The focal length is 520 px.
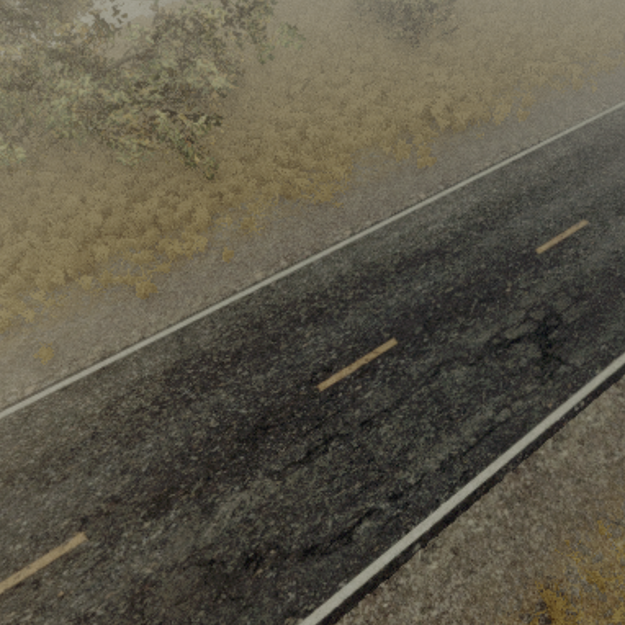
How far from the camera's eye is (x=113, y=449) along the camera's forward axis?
12.3 metres

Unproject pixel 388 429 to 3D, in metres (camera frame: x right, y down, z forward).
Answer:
(1.74, 2.50, 11.90)

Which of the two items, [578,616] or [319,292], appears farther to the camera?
[319,292]

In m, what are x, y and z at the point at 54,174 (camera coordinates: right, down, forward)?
(-8.29, -4.64, 17.91)

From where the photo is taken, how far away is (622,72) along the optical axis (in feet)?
66.5

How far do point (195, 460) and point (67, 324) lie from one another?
550 cm

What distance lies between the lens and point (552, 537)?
10.6 metres

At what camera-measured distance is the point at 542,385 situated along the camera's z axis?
12.2 m

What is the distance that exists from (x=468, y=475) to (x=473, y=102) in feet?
48.3

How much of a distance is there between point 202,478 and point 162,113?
9.16 metres

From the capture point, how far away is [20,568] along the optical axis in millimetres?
11168

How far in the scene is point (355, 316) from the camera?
13692 mm

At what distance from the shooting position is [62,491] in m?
11.9

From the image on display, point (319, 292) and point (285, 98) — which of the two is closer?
point (319, 292)

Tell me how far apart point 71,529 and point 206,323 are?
5.01 metres

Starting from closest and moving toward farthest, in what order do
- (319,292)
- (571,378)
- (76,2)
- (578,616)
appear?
(578,616) < (571,378) < (319,292) < (76,2)

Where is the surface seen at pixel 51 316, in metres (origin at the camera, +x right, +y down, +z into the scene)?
(-6.68, -0.04, 14.93)

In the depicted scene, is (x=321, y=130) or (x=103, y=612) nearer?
(x=103, y=612)

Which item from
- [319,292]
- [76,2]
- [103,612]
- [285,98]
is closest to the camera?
[103,612]

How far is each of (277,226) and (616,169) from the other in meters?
11.6

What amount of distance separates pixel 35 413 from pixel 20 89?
25.4 ft

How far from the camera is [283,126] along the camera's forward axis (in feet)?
62.6

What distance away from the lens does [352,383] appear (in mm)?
12599
